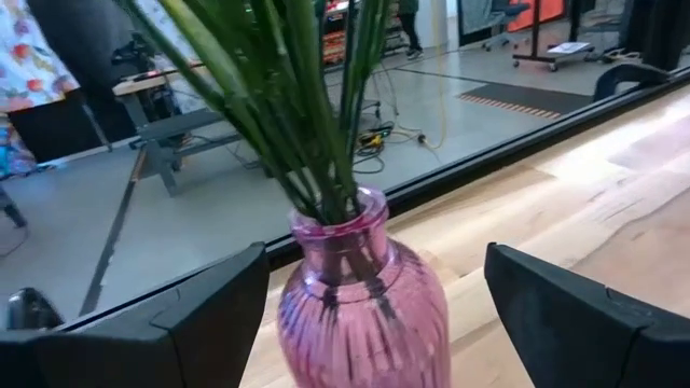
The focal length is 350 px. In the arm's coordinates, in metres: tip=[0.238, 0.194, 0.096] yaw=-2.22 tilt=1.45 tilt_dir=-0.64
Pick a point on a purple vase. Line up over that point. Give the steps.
Purple vase: pixel (362, 308)
Where the gripper would land: (380, 258)
Offset right in the image ≈ -0.007 m
Offset up in the image ≈ -0.012 m
Image right, in the arm's axes = (cos(yaw), sin(yaw)) = (cos(-2.22), sin(-2.22)) = (-0.605, -0.797)
Image up, in the arm's axes = (-sin(yaw), cos(yaw)) = (0.797, -0.605)
Move = offset right × image right + offset up × image up = -0.007 × (-0.605, -0.797) + (-0.012) × (0.797, -0.605) = (-0.005, 0.013) m
Goal = tip + move = (0.238, 0.194) + (-0.005, 0.013) = (0.233, 0.207) m
Distance to move = √((-0.005)² + 0.013²) = 0.014 m
Already lined up (within 0.02 m)? 0.014 < 0.02, so yes
